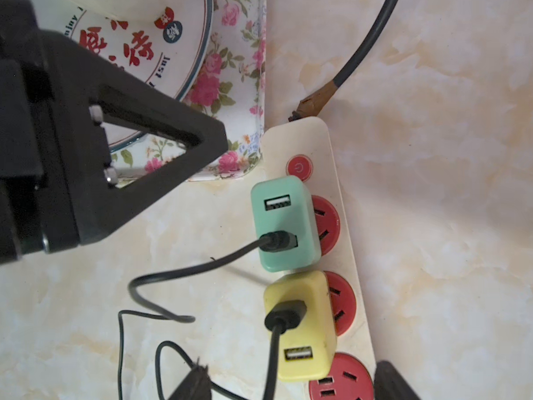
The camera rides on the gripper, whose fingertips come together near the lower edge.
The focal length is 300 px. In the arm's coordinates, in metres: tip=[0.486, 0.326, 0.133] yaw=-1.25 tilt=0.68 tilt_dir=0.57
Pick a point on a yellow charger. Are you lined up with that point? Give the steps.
Yellow charger: at (304, 325)
Going straight down, the gripper lands at: (309, 353)
Error right in the image ≈ -0.003 m
Error up in the image ≈ 0.011 m
Image right, in the arm's axes = (cos(yaw), sin(yaw)) = (cos(-1.25), sin(-1.25)) = (0.315, -0.949)
Image up, in the arm's axes = (-sin(yaw), cos(yaw)) = (0.949, 0.315)
Move = error right × image right + error up × image up = -0.003 × (0.315, -0.949) + 0.011 × (0.949, 0.315) = (0.009, 0.006) m
Goal = tip + move = (0.486, 0.326) + (0.009, 0.006) = (0.495, 0.332) m
Length of the move = √(0.009² + 0.006²) = 0.011 m
Lined up (within 0.02 m)? 0.011 < 0.02, so yes
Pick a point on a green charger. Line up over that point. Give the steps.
Green charger: at (285, 225)
Going straight down, the gripper lands at: (309, 353)
Error right in the image ≈ -0.012 m
Error up in the image ≈ 0.053 m
Image right, in the arm's axes = (cos(yaw), sin(yaw)) = (cos(-1.25), sin(-1.25)) = (0.315, -0.949)
Image up, in the arm's axes = (-sin(yaw), cos(yaw)) = (0.949, 0.315)
Move = error right × image right + error up × image up = -0.012 × (0.315, -0.949) + 0.053 × (0.949, 0.315) = (0.047, 0.028) m
Goal = tip + move = (0.486, 0.326) + (0.047, 0.028) = (0.533, 0.354) m
Length of the move = √(0.047² + 0.028²) = 0.055 m
Already lined up (within 0.02 m)? 0.055 ≥ 0.02, so no
